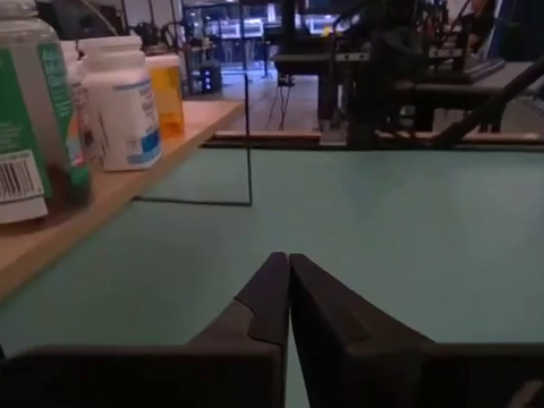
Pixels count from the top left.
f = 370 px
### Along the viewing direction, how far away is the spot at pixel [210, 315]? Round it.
33 centimeters

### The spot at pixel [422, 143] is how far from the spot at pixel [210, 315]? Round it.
55 centimeters

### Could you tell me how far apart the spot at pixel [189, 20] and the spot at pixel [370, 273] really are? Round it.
481 centimeters

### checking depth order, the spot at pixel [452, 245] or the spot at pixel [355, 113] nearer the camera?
the spot at pixel [452, 245]

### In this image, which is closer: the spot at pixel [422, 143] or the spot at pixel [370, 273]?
the spot at pixel [370, 273]

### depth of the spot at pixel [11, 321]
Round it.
32 centimeters

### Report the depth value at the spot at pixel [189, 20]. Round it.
445 centimeters

